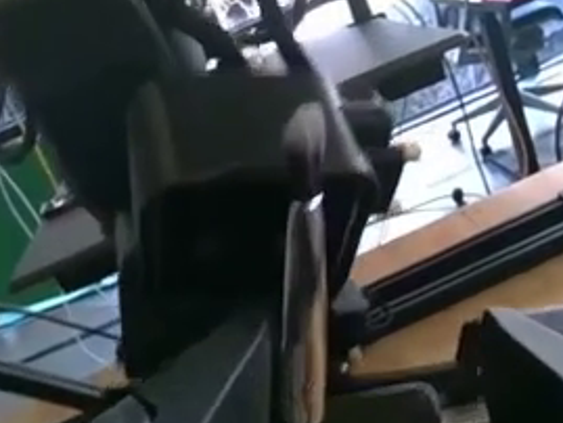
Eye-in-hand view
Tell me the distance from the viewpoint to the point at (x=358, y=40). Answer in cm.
Along the camera's viewing axis, the point at (x=358, y=40) is 130.1 centimeters out.
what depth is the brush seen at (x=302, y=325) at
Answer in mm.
The depth of the brush seen at (x=302, y=325) is 114 millimeters.
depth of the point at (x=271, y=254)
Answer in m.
The point at (x=271, y=254) lies at roughly 0.154 meters from the camera.
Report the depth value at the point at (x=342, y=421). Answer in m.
The point at (x=342, y=421) sits 0.143 meters from the camera.
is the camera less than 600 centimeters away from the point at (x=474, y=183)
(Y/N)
Y
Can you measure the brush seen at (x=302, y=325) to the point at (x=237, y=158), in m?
From the brush seen at (x=302, y=325) to the point at (x=237, y=158) it is 0.042 meters.
